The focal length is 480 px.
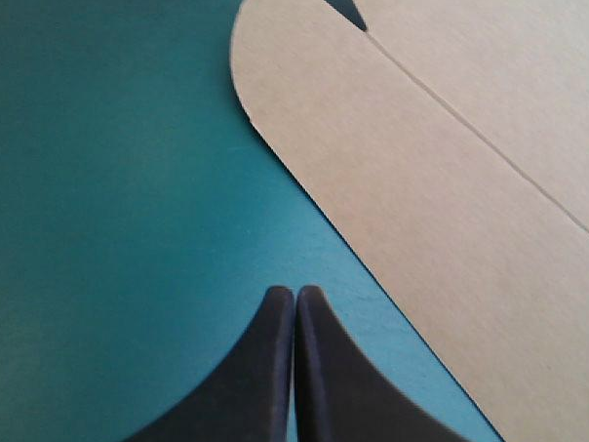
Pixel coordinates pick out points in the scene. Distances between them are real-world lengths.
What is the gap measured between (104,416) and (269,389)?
183mm

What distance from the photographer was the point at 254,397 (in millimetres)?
74

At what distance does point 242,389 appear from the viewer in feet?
0.250

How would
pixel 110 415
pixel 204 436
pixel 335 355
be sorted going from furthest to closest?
pixel 110 415 > pixel 335 355 > pixel 204 436

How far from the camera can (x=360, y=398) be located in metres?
0.074

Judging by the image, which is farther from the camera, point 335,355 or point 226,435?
point 335,355

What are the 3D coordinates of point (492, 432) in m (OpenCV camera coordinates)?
(0.090, 0.096, 0.228)

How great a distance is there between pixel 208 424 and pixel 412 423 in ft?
0.090

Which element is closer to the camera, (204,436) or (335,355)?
(204,436)

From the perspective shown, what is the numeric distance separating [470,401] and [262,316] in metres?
0.172

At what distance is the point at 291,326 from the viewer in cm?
9.9

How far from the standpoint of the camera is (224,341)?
24.2 centimetres

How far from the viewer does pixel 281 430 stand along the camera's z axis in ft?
0.216

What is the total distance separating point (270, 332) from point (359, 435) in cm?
3.4

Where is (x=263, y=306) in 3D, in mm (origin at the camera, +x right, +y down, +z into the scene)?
(-7, 19, 106)

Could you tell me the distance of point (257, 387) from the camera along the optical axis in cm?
7.7

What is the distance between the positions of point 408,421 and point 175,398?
186mm

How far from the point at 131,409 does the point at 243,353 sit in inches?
6.60

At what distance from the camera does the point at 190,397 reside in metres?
0.074

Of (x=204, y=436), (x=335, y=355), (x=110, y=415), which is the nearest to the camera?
(x=204, y=436)

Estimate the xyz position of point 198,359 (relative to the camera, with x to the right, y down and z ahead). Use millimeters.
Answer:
(-47, 67, 238)

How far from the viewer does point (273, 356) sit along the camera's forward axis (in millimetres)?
87
